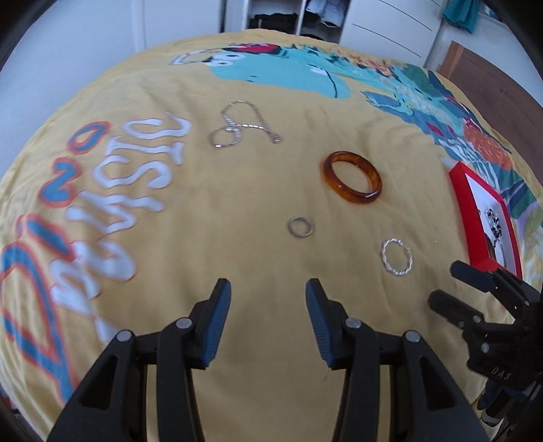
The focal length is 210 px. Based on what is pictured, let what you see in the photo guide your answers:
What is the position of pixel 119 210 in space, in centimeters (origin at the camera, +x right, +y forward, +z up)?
(-14.0, 15.8, 1.7)

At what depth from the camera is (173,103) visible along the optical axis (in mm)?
262

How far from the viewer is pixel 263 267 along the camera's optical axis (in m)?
0.160

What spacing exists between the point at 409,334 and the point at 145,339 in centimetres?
11.1

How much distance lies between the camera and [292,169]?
0.721 ft

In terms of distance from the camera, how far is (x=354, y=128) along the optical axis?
0.281m

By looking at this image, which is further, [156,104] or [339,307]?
[156,104]

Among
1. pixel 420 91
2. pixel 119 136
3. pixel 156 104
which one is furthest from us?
pixel 420 91

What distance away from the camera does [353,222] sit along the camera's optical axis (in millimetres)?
194

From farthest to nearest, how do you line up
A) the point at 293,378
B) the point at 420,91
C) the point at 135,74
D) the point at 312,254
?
the point at 420,91 → the point at 135,74 → the point at 312,254 → the point at 293,378

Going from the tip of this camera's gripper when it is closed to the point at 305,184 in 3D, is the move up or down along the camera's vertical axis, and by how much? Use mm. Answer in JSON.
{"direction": "up", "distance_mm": 81}

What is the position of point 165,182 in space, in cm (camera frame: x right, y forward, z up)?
(-10.5, 18.8, 4.8)

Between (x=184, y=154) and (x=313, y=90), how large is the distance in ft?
0.945

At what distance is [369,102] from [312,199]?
338 mm

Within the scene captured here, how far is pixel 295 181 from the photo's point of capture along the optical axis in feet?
0.694

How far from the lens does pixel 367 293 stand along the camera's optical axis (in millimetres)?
159

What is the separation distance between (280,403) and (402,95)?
2.491 feet

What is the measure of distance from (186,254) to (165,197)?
0.065 m

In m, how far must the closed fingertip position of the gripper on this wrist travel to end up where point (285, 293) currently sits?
0.027

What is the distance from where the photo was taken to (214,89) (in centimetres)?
29.8

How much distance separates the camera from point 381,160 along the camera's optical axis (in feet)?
0.827

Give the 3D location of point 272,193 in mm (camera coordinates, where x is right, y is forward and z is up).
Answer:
(4, 199, 35)

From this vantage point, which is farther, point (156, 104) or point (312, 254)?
point (156, 104)

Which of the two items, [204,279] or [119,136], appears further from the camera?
[119,136]

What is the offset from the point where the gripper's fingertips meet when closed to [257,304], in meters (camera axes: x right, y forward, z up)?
(-0.008, 0.013, -0.019)

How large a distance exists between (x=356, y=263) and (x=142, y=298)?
0.582 ft

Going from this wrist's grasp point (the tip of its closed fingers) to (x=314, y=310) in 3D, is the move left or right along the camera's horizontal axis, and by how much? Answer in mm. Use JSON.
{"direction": "right", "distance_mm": 23}
